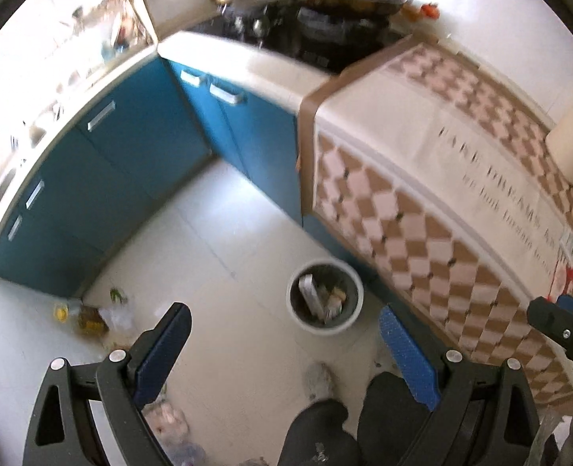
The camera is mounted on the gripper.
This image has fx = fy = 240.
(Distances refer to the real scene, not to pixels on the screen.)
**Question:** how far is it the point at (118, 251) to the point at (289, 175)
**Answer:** around 109.9 cm

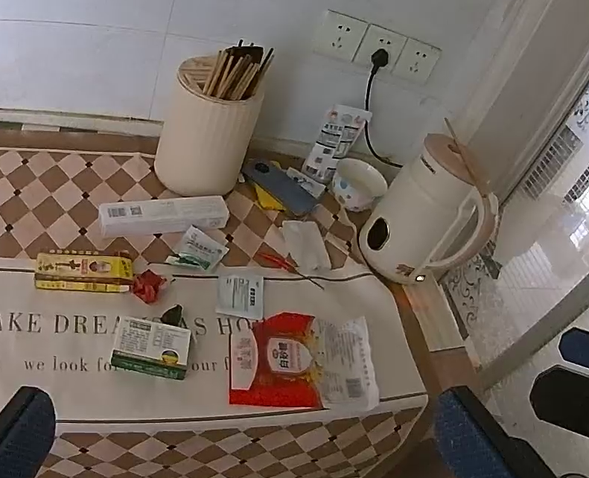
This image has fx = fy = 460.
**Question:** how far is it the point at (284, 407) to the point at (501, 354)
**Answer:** around 51.9 cm

